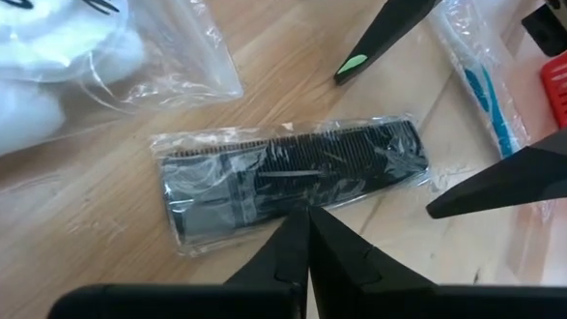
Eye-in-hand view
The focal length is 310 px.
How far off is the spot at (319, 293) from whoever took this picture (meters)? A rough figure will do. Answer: 0.09 m
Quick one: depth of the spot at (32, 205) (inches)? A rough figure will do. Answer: 3 in
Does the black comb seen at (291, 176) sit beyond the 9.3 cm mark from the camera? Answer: yes
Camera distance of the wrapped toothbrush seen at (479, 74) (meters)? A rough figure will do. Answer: 0.19 m
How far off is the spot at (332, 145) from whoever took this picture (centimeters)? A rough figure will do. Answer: 13 cm
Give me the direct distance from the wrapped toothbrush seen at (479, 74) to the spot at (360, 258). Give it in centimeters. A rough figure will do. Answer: 18 cm
